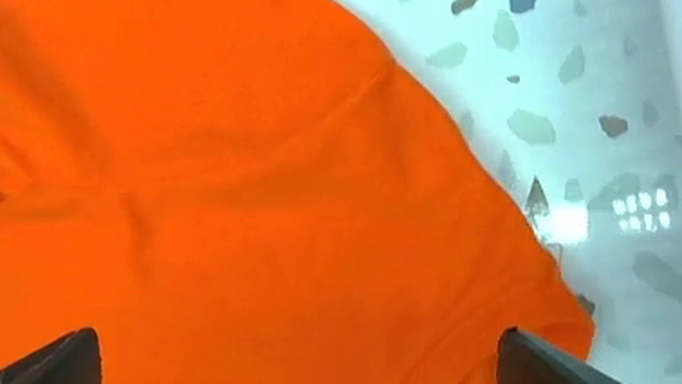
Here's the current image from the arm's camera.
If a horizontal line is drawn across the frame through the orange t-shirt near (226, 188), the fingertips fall below it.
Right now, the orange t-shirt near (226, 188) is 18.6 cm from the gripper tips.
